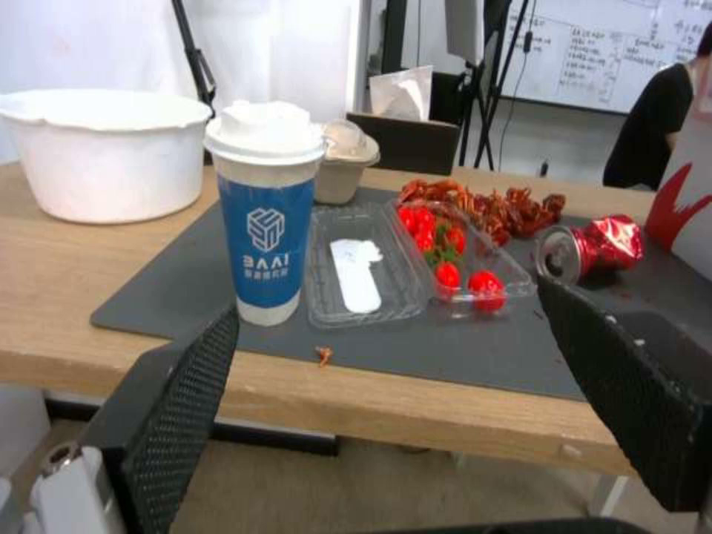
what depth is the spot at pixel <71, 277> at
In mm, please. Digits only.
337
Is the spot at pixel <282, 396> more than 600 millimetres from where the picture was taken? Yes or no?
no
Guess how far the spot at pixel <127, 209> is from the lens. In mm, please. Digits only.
426
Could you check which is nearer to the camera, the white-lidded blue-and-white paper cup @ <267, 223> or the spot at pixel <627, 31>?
white-lidded blue-and-white paper cup @ <267, 223>
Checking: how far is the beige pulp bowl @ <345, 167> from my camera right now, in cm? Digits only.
50.3
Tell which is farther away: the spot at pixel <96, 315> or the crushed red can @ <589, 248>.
crushed red can @ <589, 248>
